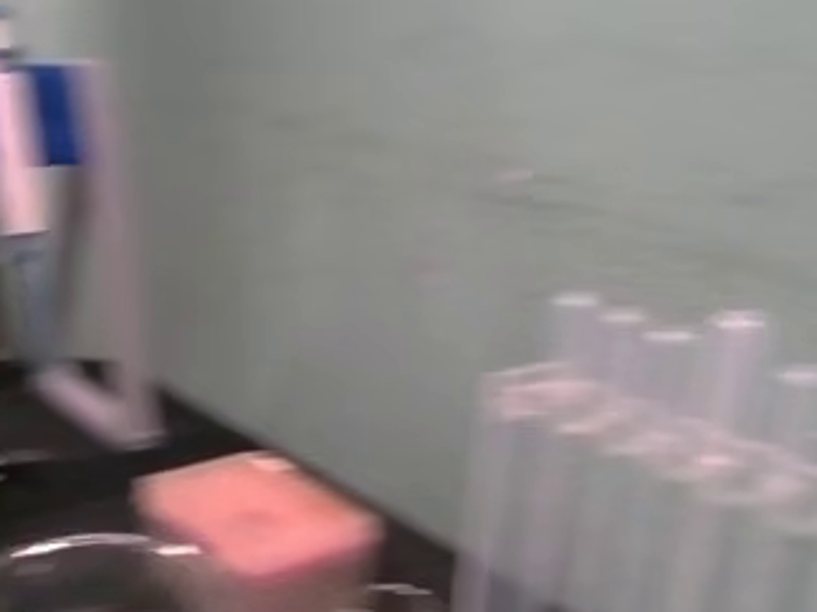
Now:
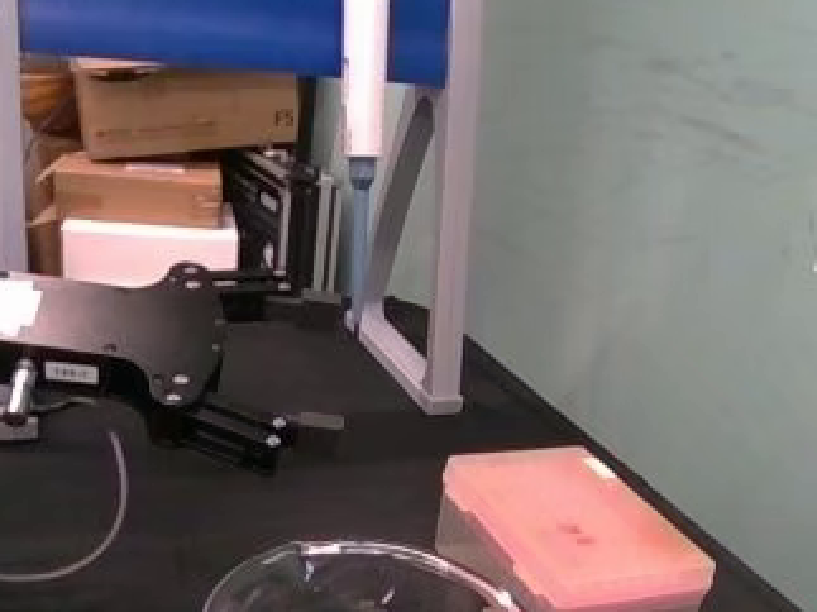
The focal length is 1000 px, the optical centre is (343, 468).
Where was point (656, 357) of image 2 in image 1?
[328, 376]
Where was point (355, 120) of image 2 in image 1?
[14, 202]
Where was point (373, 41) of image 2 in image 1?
[18, 132]
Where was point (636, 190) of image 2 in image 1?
[283, 234]
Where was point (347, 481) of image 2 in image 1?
[62, 520]
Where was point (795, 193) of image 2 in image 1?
[408, 220]
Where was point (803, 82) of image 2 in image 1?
[396, 129]
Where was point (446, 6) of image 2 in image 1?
[80, 96]
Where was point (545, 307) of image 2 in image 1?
[226, 348]
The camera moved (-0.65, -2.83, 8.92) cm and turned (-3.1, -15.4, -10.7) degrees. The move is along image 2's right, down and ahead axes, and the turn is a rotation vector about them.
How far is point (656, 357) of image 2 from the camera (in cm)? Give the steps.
In image 1: (328, 376)
Lens distortion: small
Corrected for the turn = (328, 376) rotated by (3.1, 15.4, 10.7) degrees = (625, 341)
Disparity in x = 625 - 656 = -31 px
Pixels from centre = 625 - 343 = 282 px
Depth = (focal length × move right - pixels from centre × move ahead) / disparity = (1000 × (-0.65) - 282 × 8.92) / (-31) = (-650 - 2515.44) / (-31) = -3165.44 / (-31) = 102.1 cm
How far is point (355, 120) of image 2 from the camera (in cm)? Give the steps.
In image 1: (14, 202)
Lens distortion: small
Corrected for the turn = (14, 202) rotated by (3.1, 15.4, 10.7) degrees = (347, 125)
Disparity in x = 347 - 355 = -8 px, too small to triangulate
Depth by eye ≈ 59.2 cm
